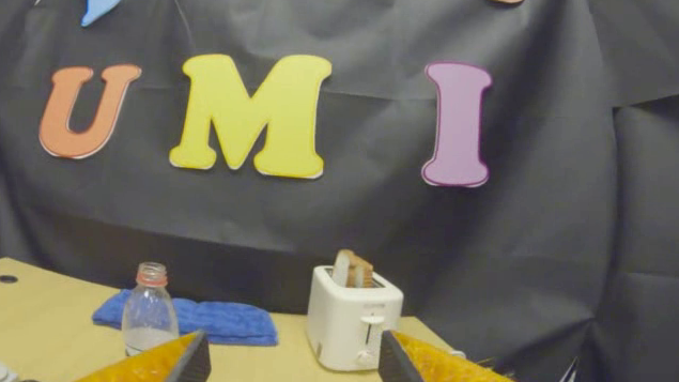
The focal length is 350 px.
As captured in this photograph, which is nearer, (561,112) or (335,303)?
(335,303)

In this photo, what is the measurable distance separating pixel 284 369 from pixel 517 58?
0.86m

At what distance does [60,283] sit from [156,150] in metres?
0.48

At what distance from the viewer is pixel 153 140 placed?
0.73m

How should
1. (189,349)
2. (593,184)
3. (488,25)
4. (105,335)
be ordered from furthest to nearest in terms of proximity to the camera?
(488,25), (593,184), (105,335), (189,349)

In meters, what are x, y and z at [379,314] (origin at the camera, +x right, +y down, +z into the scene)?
(0.064, 0.212, 0.491)

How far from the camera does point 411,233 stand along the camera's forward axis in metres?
0.72

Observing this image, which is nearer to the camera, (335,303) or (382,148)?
(335,303)

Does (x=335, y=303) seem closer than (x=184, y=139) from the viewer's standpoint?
Yes

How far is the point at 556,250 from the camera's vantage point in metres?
0.64

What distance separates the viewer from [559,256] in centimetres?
63.3

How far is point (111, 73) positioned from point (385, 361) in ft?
3.31

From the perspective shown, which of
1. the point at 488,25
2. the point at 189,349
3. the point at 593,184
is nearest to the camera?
the point at 189,349

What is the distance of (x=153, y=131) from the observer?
2.413ft

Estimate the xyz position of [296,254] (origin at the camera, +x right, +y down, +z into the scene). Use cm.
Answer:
(-9.0, 15.5, 72.2)

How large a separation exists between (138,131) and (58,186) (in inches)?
12.41

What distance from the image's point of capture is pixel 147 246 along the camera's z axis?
0.71 m

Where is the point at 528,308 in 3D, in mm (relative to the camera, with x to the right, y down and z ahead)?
(430, 295, 640)

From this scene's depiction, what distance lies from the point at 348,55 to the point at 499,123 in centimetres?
38.1

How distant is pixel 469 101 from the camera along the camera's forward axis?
66.5 cm

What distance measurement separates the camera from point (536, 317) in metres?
0.63

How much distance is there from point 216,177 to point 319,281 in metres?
0.35

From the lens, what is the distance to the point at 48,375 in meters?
0.28
